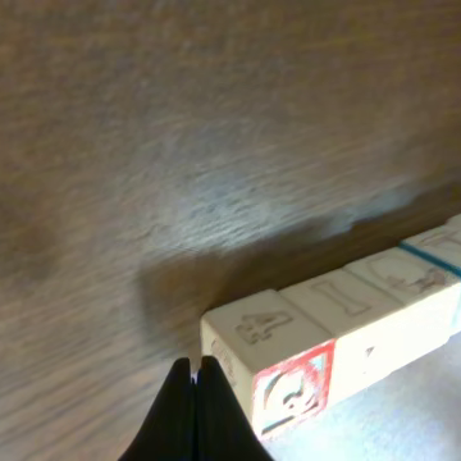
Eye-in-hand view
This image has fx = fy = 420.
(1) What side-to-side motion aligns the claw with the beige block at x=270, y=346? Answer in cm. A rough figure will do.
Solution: 2 right
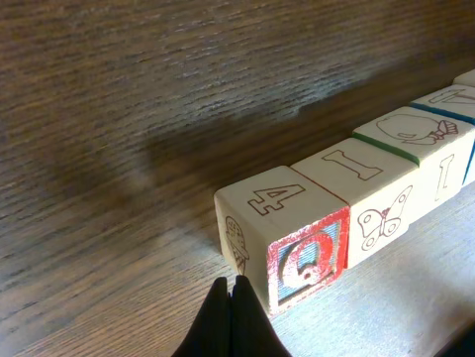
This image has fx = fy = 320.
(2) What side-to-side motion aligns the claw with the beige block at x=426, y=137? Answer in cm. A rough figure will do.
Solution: 7 right
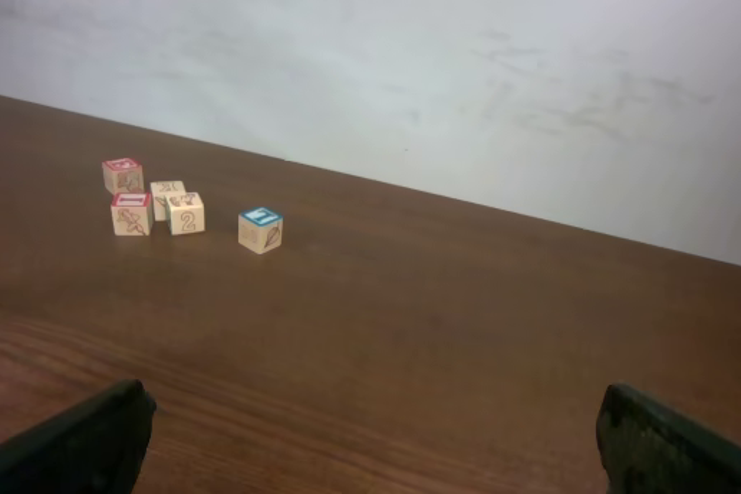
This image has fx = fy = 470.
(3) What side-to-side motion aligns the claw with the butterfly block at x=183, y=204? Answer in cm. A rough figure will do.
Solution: 18 left
